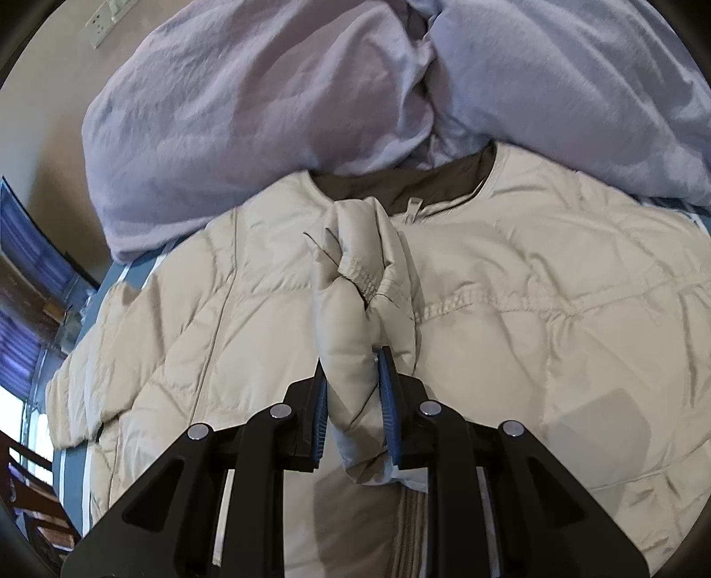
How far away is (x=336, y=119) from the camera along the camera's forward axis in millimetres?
231

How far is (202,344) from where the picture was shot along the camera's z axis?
0.191 m

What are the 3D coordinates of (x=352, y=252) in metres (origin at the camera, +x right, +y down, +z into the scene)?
(-0.001, -0.017, 0.126)

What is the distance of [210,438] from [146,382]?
0.183 meters

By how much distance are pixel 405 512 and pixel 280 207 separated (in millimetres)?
254

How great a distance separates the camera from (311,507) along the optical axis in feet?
0.313

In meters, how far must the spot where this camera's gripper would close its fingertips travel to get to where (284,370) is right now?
0.055

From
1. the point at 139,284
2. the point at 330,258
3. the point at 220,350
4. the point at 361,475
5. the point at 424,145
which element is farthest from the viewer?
the point at 139,284

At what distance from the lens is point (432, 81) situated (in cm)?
21.3

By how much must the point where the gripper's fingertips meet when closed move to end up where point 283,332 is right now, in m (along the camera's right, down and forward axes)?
(-0.049, -0.007, 0.047)

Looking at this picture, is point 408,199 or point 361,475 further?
point 408,199

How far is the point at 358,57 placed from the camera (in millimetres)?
195

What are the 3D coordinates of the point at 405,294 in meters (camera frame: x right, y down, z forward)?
(0.023, 0.002, 0.125)

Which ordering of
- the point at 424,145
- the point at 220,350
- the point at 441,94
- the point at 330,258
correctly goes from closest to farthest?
the point at 330,258 → the point at 220,350 → the point at 441,94 → the point at 424,145

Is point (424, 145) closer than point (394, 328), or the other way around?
point (394, 328)

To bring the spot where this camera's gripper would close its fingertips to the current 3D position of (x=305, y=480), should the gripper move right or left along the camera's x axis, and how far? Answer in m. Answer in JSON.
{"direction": "left", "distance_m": 0.025}

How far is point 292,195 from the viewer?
25.0 centimetres

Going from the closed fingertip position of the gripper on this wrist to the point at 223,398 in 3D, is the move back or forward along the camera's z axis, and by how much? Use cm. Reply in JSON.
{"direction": "forward", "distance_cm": 2.8}

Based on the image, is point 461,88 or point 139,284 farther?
point 139,284

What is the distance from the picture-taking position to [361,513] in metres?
0.092

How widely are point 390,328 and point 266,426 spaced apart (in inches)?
2.66

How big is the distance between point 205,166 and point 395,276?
25.7cm

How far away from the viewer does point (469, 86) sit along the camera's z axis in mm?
187

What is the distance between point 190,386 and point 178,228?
25.3cm

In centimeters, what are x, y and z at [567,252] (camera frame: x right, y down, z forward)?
(15.1, -2.6, 15.1)

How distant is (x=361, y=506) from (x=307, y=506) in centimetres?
2.5

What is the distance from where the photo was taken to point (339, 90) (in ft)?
0.693
